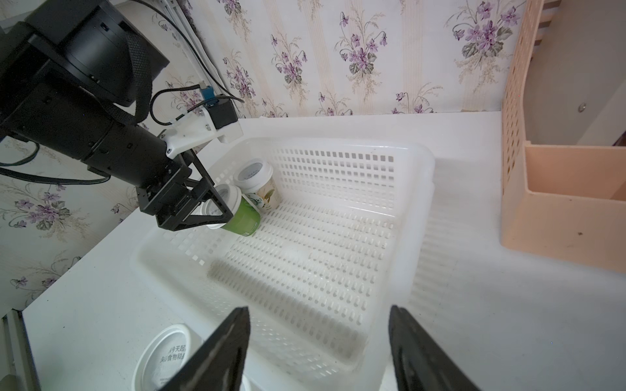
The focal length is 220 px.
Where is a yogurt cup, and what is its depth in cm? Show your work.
Pixel: (253, 178)
Opposite edges: (243, 165), (279, 203)
Apparent size = sqrt((279 - 243)^2 + (203 - 165)^2) = 52 px
Actual size ≈ 9.5 cm
Depth = focal length * actual size / apparent size = 220 * 9.5 / 52 = 40.2 cm
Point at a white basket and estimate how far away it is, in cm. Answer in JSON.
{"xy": [320, 272], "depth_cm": 31.0}
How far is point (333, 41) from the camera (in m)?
0.524
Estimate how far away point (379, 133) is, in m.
0.493
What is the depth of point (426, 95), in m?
0.497
